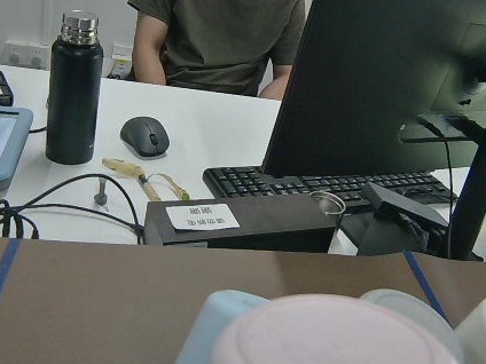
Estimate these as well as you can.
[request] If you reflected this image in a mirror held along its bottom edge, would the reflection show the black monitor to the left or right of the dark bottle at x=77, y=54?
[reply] right
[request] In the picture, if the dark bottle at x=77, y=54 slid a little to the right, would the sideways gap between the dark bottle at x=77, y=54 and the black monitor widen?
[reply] no
